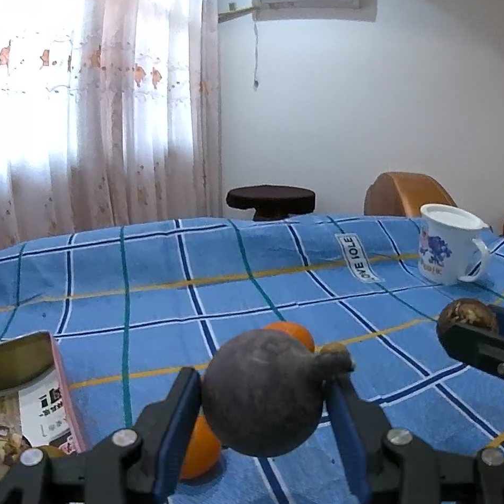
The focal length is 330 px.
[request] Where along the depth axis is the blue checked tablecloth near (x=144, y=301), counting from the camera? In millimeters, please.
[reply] About 356 mm from the camera.
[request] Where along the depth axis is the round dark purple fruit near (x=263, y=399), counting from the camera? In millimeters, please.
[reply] About 100 mm from the camera.
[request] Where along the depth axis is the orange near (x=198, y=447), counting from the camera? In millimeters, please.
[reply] About 163 mm from the camera.
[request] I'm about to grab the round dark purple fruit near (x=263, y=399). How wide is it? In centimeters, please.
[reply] 4.3 cm or so.
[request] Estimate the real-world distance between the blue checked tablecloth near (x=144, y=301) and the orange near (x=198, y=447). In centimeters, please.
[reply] Somewhere around 23.1 cm.
